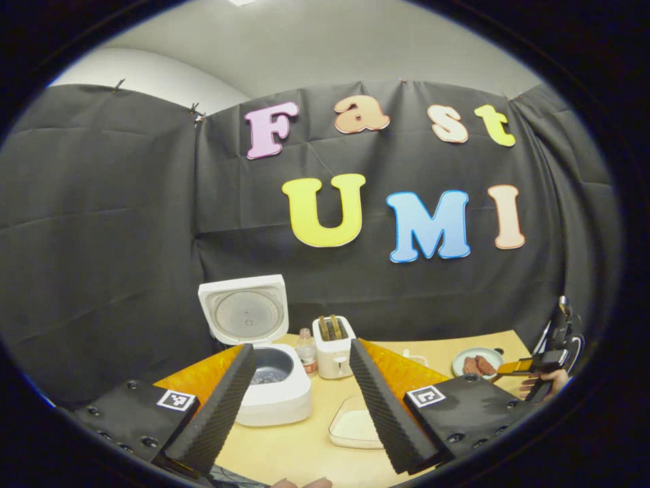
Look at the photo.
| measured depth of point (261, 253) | 38 inches |
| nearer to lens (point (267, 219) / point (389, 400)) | point (389, 400) |
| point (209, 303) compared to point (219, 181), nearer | point (209, 303) |
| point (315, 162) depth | 35 inches |
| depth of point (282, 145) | 37 inches |
